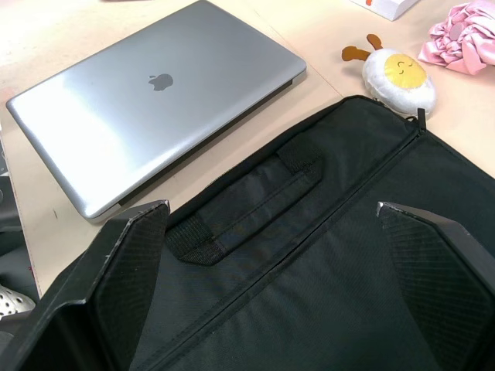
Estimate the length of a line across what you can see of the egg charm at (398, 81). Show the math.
Real size ≈ 12.7 cm
Edges: (347, 47), (434, 105)
Apparent size = √((434 - 347)² + (105 - 47)²) = 105 px
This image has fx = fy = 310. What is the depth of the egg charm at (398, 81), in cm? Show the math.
Depth = focal length · real size / apparent size = 310 · 12.7 / 105 = 37.5 cm
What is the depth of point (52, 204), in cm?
29.7
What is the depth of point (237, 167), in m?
0.292
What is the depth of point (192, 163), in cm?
32.3
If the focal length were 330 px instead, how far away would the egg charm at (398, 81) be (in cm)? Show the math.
Depth = focal length · real size / apparent size = 330 · 12.7 / 105 = 39.9 cm
